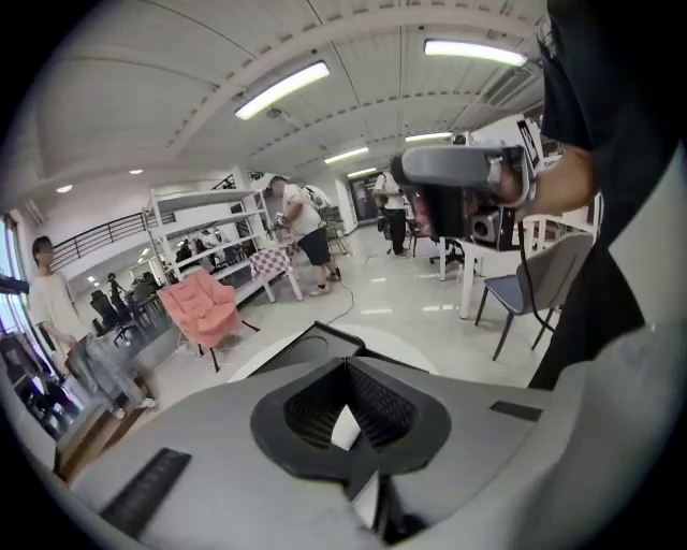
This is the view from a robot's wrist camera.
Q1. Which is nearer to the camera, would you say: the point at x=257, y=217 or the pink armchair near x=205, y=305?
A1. The pink armchair near x=205, y=305

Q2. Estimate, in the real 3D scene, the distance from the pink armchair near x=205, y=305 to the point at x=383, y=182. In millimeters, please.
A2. 3057 mm

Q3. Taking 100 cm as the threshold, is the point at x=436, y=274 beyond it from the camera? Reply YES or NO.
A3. YES

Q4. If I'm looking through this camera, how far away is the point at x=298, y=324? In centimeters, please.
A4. 169.3 cm

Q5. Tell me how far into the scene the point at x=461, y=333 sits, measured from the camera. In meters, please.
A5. 1.020 m

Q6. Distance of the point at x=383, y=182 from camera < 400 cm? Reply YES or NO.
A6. YES

